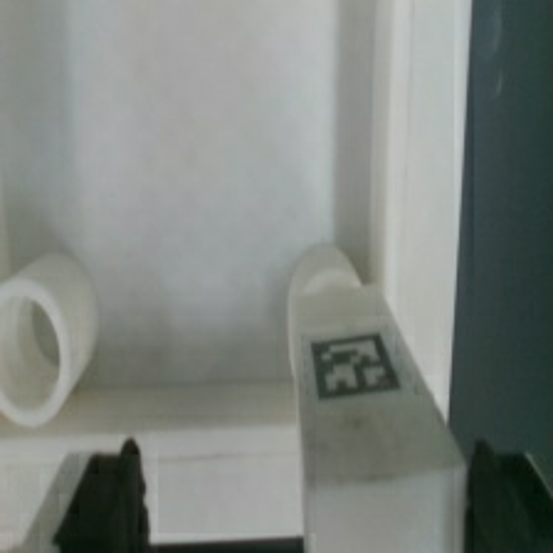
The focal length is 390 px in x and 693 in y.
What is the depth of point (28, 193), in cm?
16.1
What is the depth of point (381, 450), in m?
0.082
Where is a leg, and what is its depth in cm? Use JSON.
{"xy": [361, 376], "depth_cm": 9.9}
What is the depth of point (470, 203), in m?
0.170
